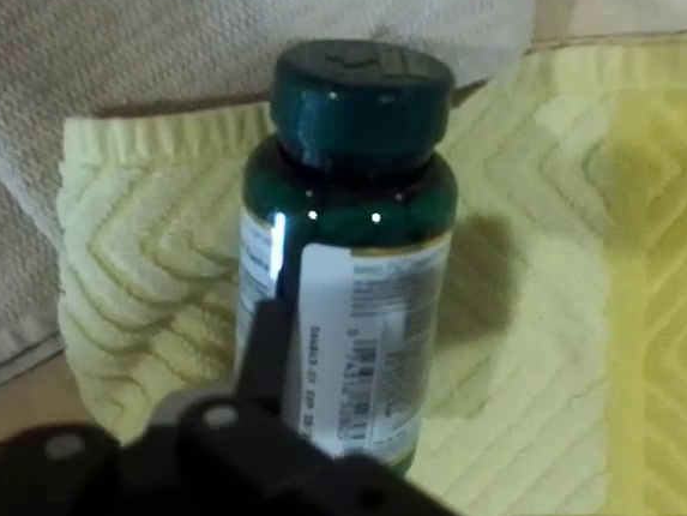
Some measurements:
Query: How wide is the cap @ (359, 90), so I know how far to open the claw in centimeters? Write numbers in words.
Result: four centimetres
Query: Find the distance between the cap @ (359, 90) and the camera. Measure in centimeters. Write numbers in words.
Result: twenty centimetres
